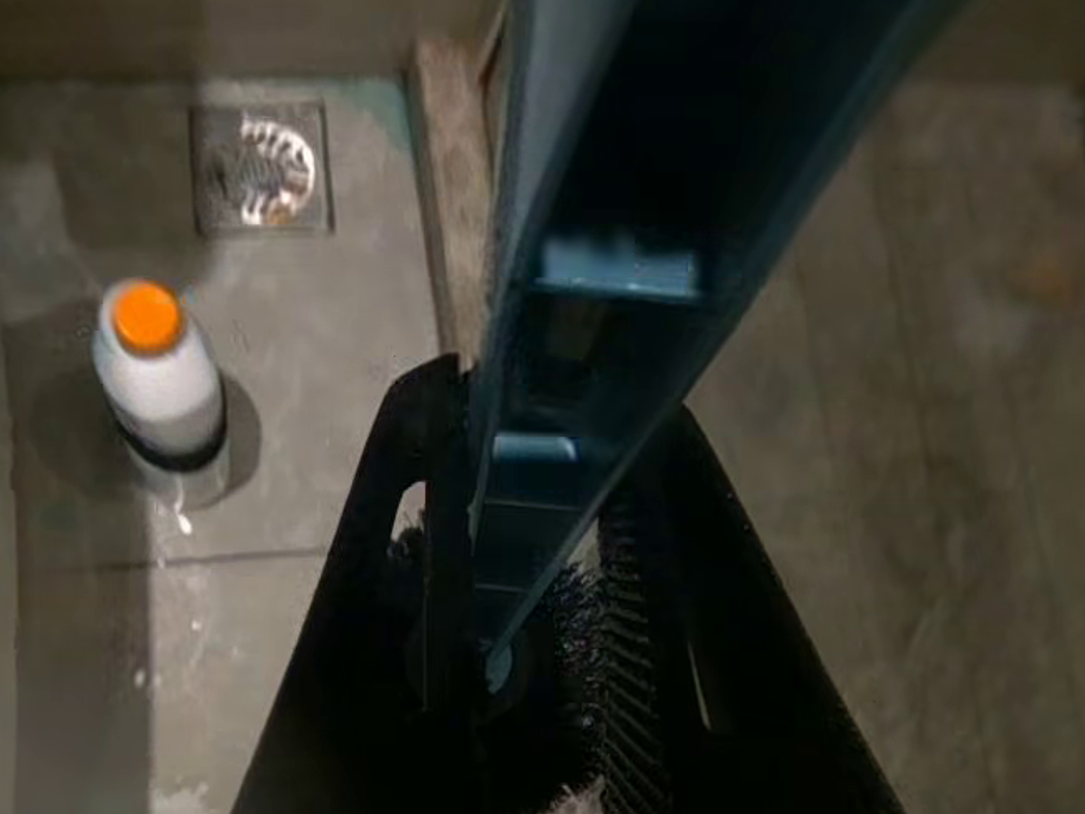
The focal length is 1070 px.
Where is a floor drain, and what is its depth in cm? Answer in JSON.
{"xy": [261, 166], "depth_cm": 76.6}
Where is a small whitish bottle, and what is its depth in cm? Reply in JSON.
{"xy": [158, 384], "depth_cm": 50.6}
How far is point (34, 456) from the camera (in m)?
0.686
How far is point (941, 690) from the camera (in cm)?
75.9
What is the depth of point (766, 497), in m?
0.783
